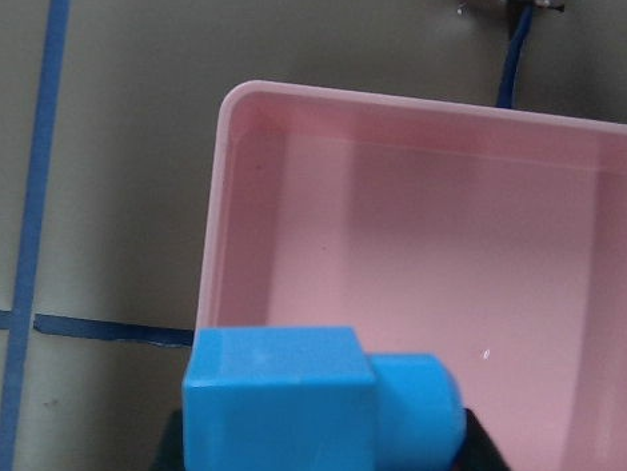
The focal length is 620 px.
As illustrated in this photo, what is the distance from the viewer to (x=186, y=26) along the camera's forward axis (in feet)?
1.07

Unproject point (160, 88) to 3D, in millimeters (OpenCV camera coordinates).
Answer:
(-82, -79, 328)

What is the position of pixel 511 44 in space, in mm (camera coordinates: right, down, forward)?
(111, -107, 351)

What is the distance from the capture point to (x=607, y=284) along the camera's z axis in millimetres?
385

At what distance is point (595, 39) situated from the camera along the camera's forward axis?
360 mm

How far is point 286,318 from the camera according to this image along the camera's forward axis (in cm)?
35.1

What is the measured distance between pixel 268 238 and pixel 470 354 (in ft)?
0.46

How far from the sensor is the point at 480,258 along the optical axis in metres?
0.37

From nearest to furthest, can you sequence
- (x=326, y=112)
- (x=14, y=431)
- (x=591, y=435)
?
(x=326, y=112), (x=14, y=431), (x=591, y=435)

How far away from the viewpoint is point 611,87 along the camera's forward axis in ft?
1.20

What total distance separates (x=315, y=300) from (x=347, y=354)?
0.715ft

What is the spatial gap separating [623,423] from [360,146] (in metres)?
0.24

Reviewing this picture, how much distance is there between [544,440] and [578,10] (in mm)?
258

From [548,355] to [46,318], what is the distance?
293 mm

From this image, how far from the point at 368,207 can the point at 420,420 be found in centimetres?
22.2

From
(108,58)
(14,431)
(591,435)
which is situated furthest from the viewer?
(591,435)

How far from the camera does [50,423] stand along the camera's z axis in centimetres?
34.7

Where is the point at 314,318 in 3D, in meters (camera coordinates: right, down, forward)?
(0.000, 0.046, 0.354)

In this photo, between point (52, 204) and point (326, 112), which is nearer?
point (326, 112)

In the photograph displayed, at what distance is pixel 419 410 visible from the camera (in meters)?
0.14

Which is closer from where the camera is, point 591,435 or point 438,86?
point 438,86

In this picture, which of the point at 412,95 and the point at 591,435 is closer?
the point at 412,95

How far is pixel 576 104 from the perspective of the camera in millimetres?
365
